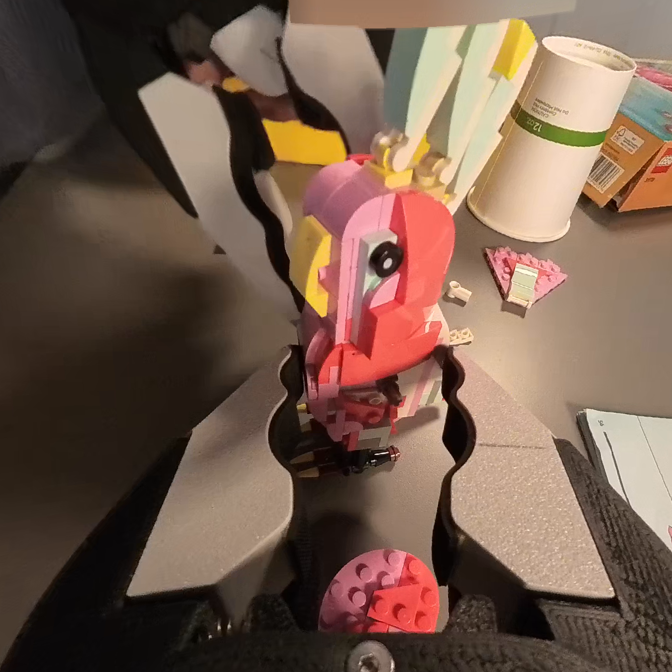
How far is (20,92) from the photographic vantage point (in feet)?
0.85

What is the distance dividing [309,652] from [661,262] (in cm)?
39.4

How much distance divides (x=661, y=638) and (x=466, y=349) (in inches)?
7.68

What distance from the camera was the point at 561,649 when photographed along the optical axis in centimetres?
4.4

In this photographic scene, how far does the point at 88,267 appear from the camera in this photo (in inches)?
10.27

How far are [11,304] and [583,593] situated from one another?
28.3 centimetres

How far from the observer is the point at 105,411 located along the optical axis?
19.4 cm

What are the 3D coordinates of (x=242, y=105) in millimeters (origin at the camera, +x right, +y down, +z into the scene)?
(-33, -83, 168)

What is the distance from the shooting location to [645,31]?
2.60 m

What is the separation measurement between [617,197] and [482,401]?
36.1cm

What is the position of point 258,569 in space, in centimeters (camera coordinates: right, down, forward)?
(-1.3, 3.9, 6.3)

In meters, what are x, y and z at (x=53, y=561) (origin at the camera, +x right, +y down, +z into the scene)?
(-0.103, 0.085, 0.149)

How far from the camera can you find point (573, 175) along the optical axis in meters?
0.29

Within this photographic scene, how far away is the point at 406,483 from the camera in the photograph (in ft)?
0.57

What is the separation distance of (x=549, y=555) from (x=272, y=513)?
0.162ft

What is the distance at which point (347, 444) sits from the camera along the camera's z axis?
0.15 m

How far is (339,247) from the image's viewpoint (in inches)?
3.58
